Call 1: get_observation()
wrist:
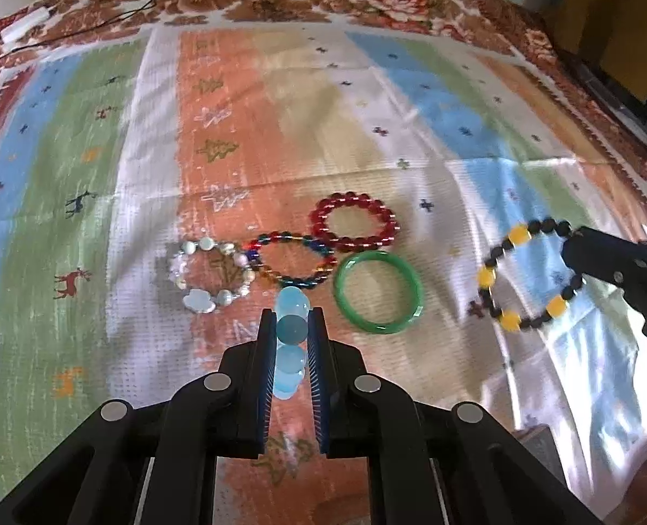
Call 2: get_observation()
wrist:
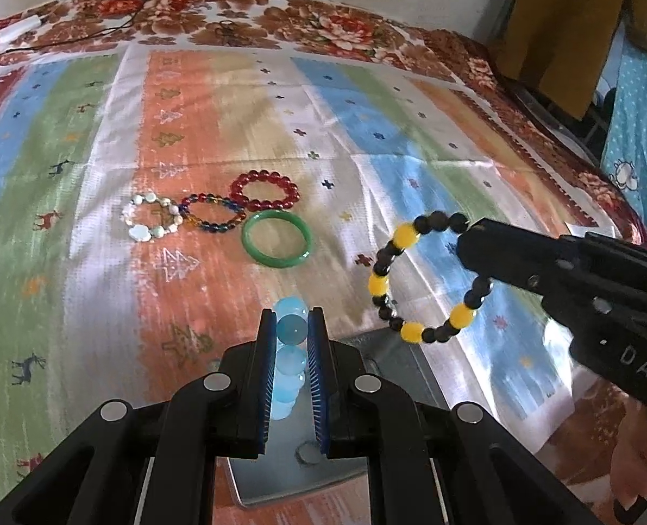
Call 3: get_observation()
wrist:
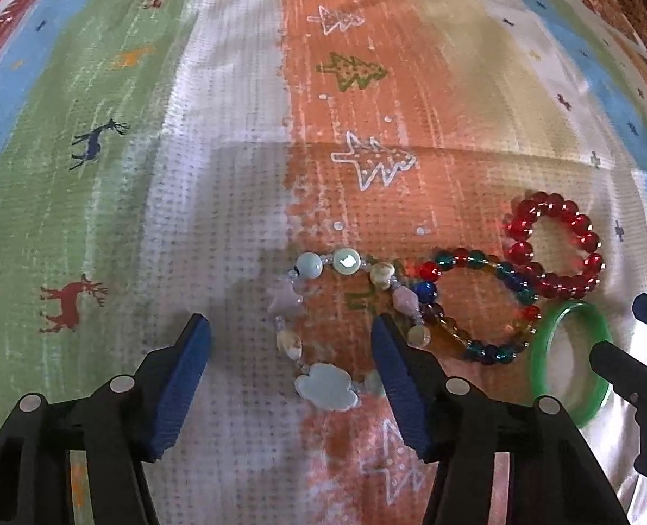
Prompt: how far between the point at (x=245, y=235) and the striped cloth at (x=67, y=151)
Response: 11.3cm

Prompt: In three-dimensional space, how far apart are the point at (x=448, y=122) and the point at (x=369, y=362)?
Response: 13.9cm

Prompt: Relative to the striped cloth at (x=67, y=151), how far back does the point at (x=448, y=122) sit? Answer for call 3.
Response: 4.1cm

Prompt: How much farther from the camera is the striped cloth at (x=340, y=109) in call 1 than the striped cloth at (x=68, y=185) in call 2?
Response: 9.6cm

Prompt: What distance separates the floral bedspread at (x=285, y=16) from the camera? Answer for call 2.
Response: 76.8cm

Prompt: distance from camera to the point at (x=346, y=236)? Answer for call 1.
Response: 28.5cm

